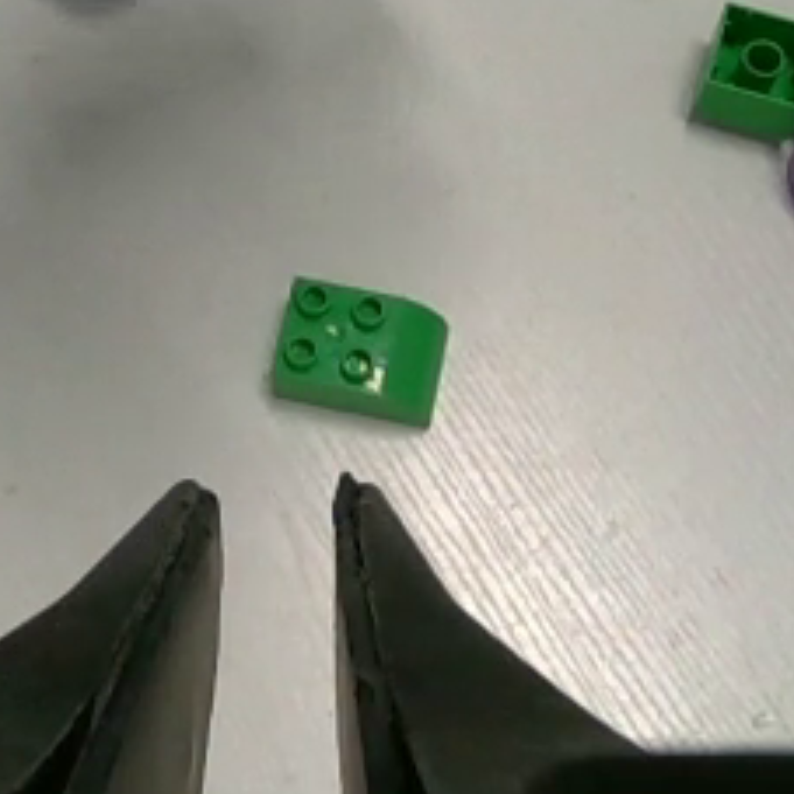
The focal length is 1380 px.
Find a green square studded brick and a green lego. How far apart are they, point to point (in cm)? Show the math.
Green square studded brick: pixel (757, 89), depth ≈ 43.1 cm
Green lego: pixel (358, 351), depth ≈ 39.0 cm
Gap in the image plane ≈ 15.1 cm
Depth gap = 43.1 - 39.0 = 4.1 cm
Total distance = sqrt(gap in the image plane^2 + depth gap^2) = sqrt(15.1^2 + 4.1^2) = 15.6 cm
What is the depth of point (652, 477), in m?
0.40
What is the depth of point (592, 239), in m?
0.43
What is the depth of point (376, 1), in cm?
45.6
